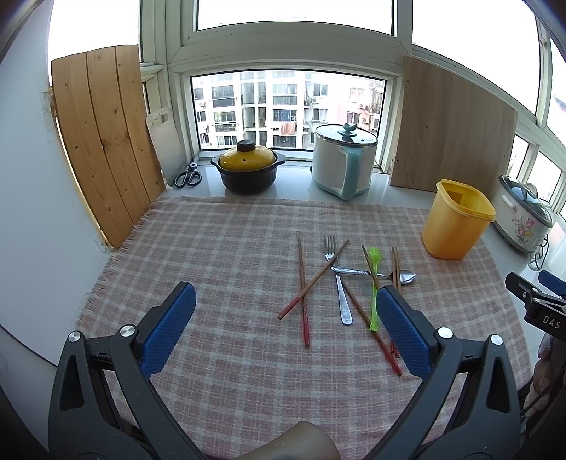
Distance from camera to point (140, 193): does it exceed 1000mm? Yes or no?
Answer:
No
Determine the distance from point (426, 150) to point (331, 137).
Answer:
Around 321mm
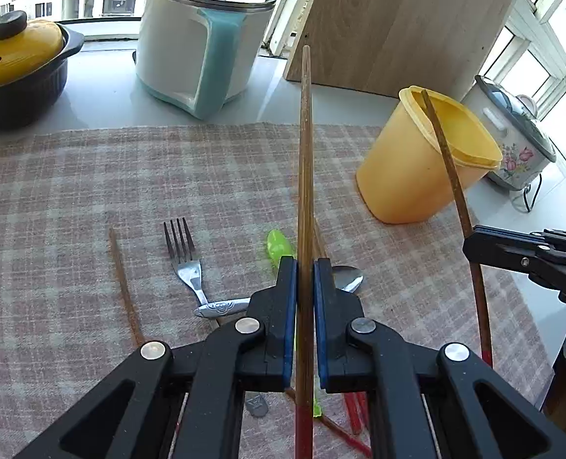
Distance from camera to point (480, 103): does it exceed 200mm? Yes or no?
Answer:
Yes
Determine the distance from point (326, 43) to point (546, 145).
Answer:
Around 519mm
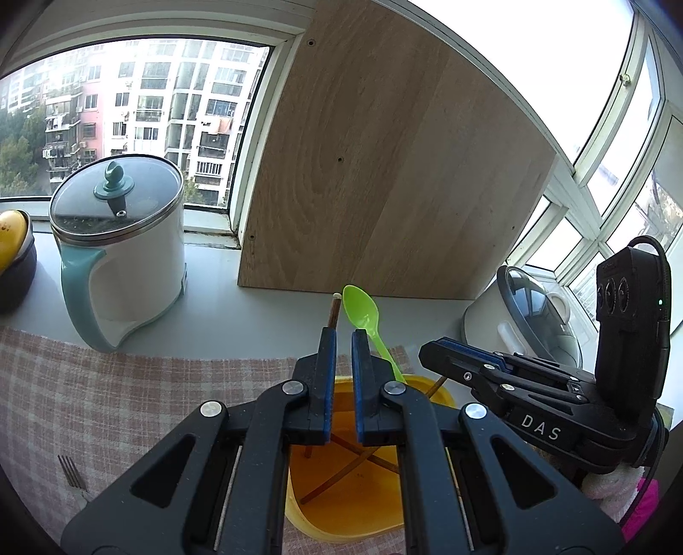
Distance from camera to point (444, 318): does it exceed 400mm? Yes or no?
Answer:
Yes
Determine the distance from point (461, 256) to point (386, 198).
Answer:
Around 224mm
